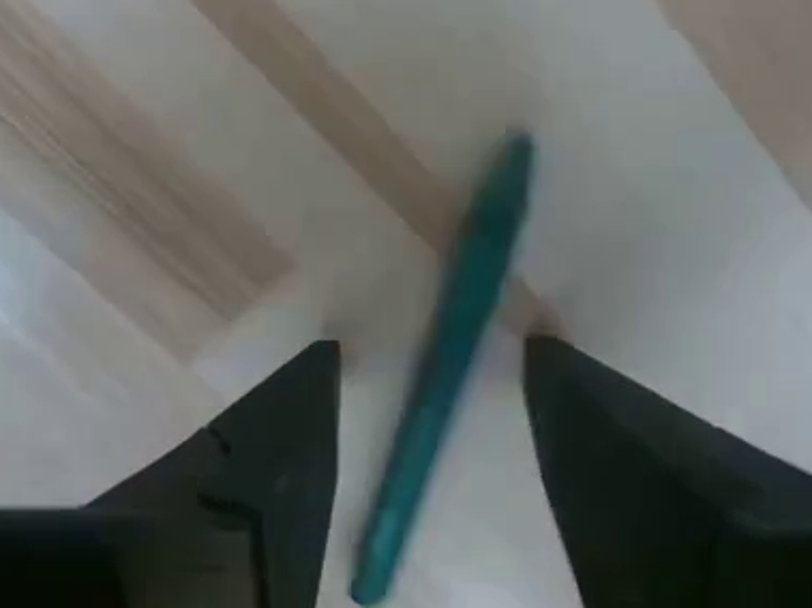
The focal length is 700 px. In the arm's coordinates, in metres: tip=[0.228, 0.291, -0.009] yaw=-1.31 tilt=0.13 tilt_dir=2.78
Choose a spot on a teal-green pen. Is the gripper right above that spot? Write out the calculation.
Teal-green pen: pixel (448, 362)
Where the gripper would land: (437, 361)
Gap right in the image ≈ 0.002 m
Gap up in the image ≈ -0.001 m
Image right, in the arm's axes = (cos(yaw), sin(yaw)) = (cos(-1.31), sin(-1.31)) = (0.258, -0.966)
Image up, in the arm's axes = (-sin(yaw), cos(yaw)) = (0.966, 0.258)
Move = gap right × image right + gap up × image up = 0.002 × (0.258, -0.966) + (-0.001) × (0.966, 0.258) = (0.000, -0.002) m
Goal = tip + move = (0.228, 0.291) + (0.000, -0.002) = (0.228, 0.289) m
Distance to move = √(0.000² + (-0.002)²) = 0.002 m
Lined up (within 0.02 m)? 0.002 < 0.02, so yes
